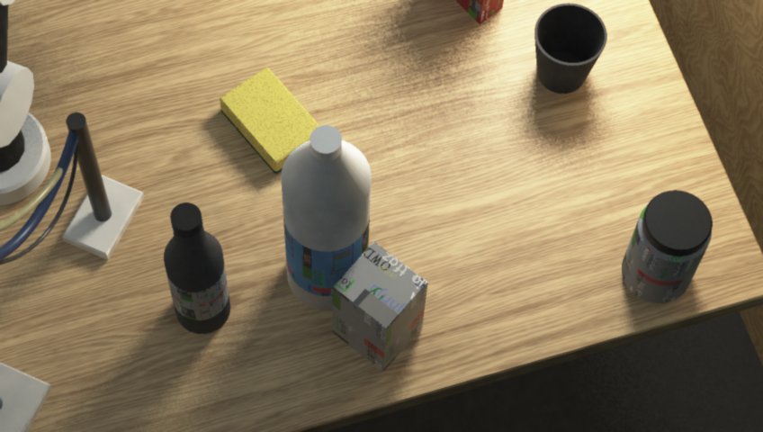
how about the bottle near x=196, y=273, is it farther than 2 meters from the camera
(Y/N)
N
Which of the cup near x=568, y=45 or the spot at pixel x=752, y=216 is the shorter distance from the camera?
cup near x=568, y=45
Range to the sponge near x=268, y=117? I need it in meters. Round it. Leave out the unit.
1.9
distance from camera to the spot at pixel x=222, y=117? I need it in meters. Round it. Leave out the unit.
1.9
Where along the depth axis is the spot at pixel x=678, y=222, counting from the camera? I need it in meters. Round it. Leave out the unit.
1.7
